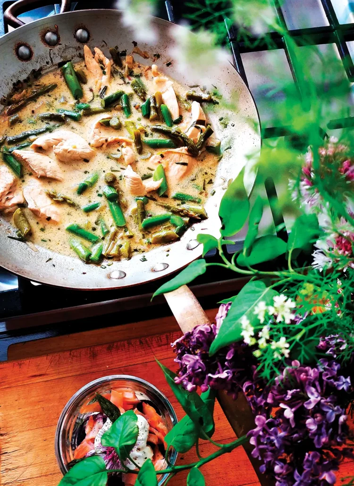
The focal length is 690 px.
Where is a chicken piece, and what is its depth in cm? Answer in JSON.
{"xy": [165, 92], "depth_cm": 86.5}
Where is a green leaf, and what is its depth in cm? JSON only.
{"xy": [239, 310], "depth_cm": 47.8}
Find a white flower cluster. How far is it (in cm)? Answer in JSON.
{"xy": [264, 334], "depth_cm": 46.1}
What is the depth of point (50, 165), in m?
0.813
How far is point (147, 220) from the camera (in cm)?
80.0
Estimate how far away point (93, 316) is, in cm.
72.5
